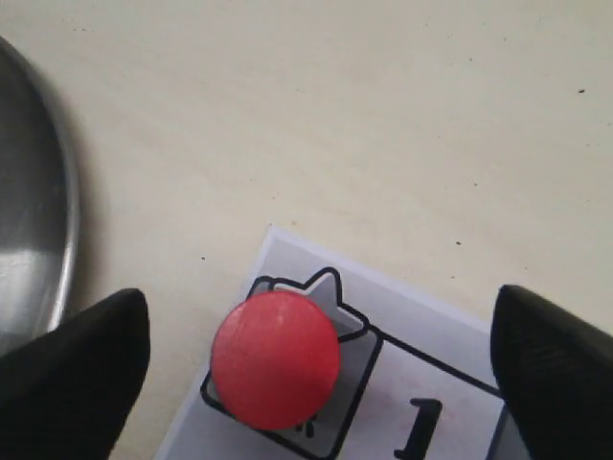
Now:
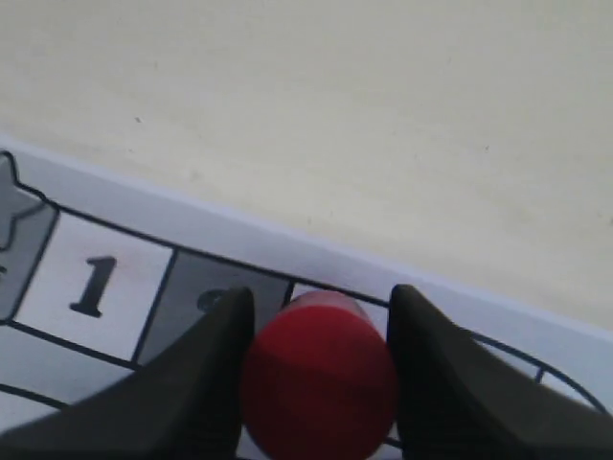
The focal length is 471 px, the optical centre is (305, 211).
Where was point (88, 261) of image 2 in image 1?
[412, 401]
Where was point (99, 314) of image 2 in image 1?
out of view
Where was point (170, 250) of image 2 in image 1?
[501, 400]
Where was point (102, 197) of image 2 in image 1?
[425, 331]
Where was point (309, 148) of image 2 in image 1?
out of view
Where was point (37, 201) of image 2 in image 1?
[360, 325]
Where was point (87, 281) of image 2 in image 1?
[412, 426]
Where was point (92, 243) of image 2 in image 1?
[416, 382]
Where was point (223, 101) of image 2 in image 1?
[550, 239]
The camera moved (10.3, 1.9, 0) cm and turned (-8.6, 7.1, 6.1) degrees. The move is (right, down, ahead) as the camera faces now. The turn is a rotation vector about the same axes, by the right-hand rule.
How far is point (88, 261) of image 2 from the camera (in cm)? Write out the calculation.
Match in image 1: (412, 401)
Lens distortion: small
Corrected for the turn = (412, 401) rotated by (8.6, -7.1, -6.1) degrees = (363, 311)
Disparity in x = 363 − 88 = 275 px
Pixels from centre = 363 − 305 = 58 px
Depth = (focal length × move right − pixels from centre × move ahead) ÷ disparity = (471 × 10.3 − 58 × 0) ÷ 275 = (4851.3 − 0) ÷ 275 = 4851.3 ÷ 275 = 17.6 cm
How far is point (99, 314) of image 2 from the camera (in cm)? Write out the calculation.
Match in image 1: out of view, so can't triangulate
Depth ≈ 17.5 cm
